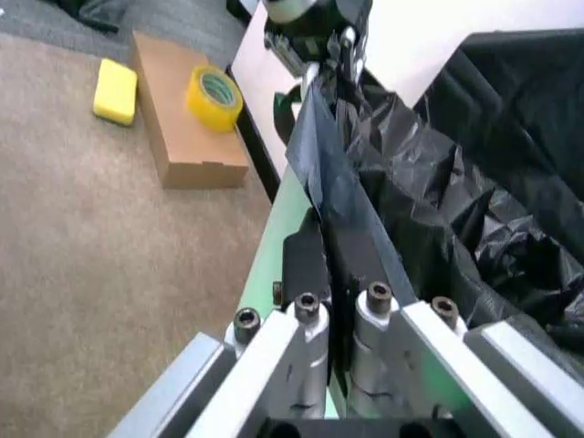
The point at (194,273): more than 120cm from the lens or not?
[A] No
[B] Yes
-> A
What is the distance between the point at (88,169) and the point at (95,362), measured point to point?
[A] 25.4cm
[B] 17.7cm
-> A
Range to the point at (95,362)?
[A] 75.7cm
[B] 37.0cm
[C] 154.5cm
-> B
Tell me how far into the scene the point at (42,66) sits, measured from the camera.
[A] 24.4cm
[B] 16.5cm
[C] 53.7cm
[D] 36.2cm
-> C
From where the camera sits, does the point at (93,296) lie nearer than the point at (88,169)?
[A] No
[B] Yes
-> B
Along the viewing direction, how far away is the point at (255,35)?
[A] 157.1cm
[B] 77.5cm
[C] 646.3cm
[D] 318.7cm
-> B
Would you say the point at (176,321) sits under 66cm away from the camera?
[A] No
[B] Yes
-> B
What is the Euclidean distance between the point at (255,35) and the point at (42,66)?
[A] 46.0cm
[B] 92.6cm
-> A
